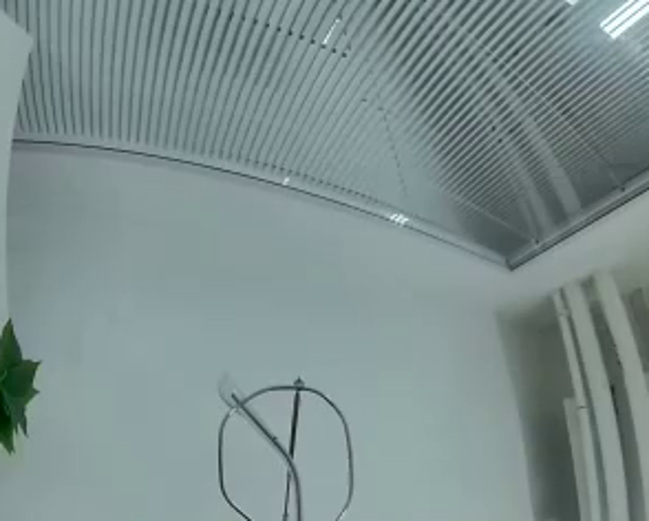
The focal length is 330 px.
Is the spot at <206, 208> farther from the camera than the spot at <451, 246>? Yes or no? No
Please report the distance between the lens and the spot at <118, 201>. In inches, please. Around 33.2 inches
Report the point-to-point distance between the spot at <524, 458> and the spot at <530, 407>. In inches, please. Around 11.0 inches
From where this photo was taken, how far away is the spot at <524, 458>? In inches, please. Around 44.2 inches
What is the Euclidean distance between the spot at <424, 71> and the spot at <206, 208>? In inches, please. Around 24.3 inches
